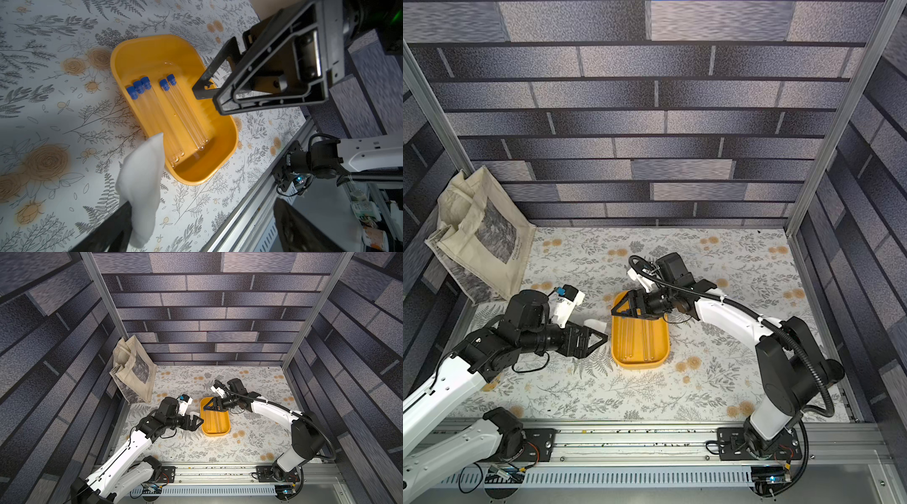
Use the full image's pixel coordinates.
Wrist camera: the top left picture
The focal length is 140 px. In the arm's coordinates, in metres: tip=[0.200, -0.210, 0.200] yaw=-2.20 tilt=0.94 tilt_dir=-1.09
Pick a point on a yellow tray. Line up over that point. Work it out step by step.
Yellow tray: pixel (152, 54)
Spot straight below the gripper: (148, 190)
Error right in the image ≈ -0.027 m (as if seen from straight overhead; perspective puts the point's pixel right of the landing spot)
Error up in the image ≈ 0.228 m
Image right, in the arm's axes = (cos(yaw), sin(yaw)) = (cos(-2.20), sin(-2.20)) = (-0.589, -0.808)
Image up, in the arm's axes = (-sin(yaw), cos(yaw)) = (0.808, -0.589)
Move = error right × image right + error up × image up = -0.027 × (-0.589, -0.808) + 0.228 × (0.808, -0.589) = (0.200, -0.112) m
Target = tip + move = (0.200, -0.210) + (0.200, -0.112) = (0.400, -0.322) m
Length of the move = √(0.200² + (-0.112)²) = 0.229 m
Lined up before moving (within 0.02 m)? 0.229 ≥ 0.02, so no
